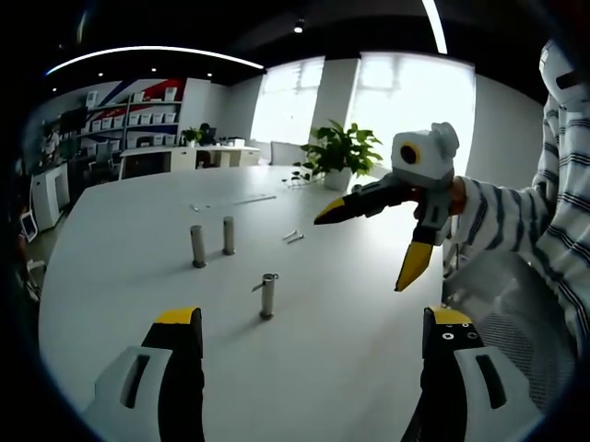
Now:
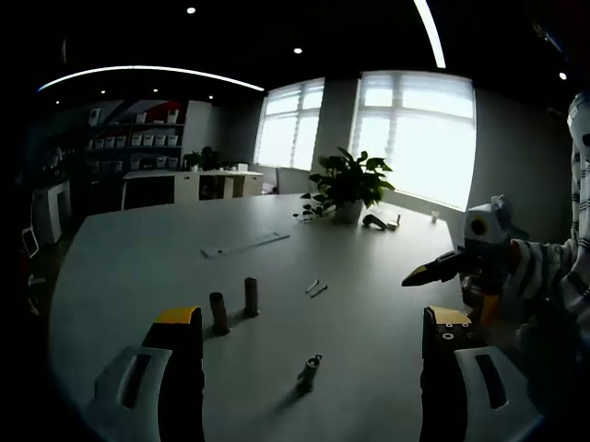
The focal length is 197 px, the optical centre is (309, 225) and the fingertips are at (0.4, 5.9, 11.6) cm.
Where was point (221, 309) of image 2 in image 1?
[199, 241]
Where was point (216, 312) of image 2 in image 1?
[195, 245]
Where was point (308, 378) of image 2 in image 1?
[267, 300]
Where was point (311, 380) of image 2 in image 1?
[270, 304]
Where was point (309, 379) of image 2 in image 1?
[268, 303]
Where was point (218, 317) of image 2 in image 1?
[197, 249]
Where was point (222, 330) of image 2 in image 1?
[200, 263]
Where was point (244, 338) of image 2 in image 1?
[218, 271]
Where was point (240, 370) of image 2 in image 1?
[209, 297]
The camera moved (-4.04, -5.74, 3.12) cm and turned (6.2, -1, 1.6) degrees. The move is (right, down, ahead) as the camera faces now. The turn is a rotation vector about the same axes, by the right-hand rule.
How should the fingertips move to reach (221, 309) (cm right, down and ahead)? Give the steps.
Match in image 1: (199, 241)
Lens distortion: too large to triangulate
Depth ≈ 22.3 cm
Right of the camera ≈ -11.7 cm
Down from the camera ≈ 11.0 cm
From the fingertips = (right, down, depth) - fingertips = (-11.7, 11.0, 22.3) - (0.4, 5.9, 11.6) = (-12.1, 5.1, 10.7) cm
Would the fingertips close on that exact spot? no
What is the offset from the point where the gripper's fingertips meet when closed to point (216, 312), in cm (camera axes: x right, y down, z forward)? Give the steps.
Match in image 1: (195, 245)
Lens distortion: too large to triangulate
Depth ≈ 22.1 cm
Right of the camera ≈ -12.5 cm
Down from the camera ≈ 11.6 cm
From the fingertips = (right, down, depth) - fingertips = (-12.5, 11.6, 22.1) - (0.4, 5.9, 11.6) = (-12.9, 5.7, 10.5) cm
Would the fingertips close on that exact spot? no
